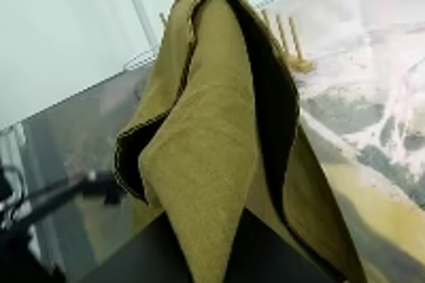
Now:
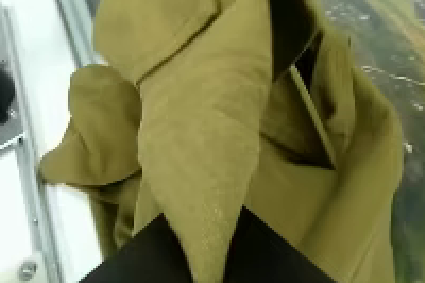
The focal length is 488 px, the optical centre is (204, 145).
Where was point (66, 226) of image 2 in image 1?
out of view
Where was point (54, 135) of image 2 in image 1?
out of view
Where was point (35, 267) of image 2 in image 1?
out of view
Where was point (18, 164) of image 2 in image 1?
out of view
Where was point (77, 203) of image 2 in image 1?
out of view
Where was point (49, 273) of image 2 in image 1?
out of view
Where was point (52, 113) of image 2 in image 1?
out of view
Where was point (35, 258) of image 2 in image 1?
out of view
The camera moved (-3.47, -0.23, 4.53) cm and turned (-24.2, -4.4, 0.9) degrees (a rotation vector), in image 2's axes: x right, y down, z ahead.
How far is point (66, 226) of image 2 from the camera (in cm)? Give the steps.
In image 1: out of view, so can't triangulate
Estimated depth ≈ 52.9 cm
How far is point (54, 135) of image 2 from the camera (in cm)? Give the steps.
In image 1: out of view, so can't triangulate
Estimated depth ≈ 61.2 cm
